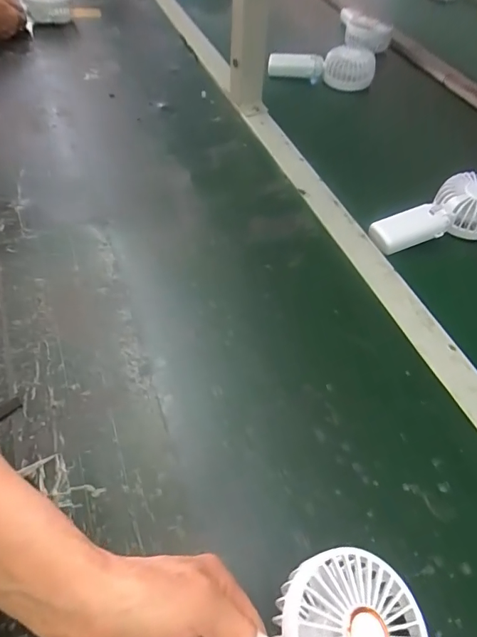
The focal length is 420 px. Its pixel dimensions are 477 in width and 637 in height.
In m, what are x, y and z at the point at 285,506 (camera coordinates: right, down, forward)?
(0.036, 0.144, 0.325)

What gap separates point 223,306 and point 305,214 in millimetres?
180

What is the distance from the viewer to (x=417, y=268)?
1.792 feet

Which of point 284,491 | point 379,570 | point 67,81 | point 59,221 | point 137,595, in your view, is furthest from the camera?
point 67,81

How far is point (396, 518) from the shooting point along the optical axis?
322 millimetres

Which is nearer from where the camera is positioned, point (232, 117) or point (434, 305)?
point (434, 305)

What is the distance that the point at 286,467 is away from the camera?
1.123ft

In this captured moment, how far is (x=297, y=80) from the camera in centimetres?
76.7

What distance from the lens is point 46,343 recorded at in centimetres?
40.5

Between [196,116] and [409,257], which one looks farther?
[196,116]

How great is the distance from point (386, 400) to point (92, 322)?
0.946 feet

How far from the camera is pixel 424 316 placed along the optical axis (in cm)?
44.3

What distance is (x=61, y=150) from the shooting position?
0.625 metres

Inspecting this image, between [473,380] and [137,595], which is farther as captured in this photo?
[473,380]

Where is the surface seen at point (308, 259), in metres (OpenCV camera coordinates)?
(0.079, -0.067, 0.480)

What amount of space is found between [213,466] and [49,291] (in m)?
0.252

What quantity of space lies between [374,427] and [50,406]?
280 millimetres

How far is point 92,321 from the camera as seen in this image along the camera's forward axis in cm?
42.0

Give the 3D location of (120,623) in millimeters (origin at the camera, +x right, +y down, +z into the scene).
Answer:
(-56, 146, 202)

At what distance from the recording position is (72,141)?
0.630 metres

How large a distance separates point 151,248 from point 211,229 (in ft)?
0.243

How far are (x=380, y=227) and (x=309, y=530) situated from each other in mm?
356

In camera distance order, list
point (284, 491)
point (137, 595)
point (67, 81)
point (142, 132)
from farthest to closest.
point (67, 81), point (142, 132), point (284, 491), point (137, 595)
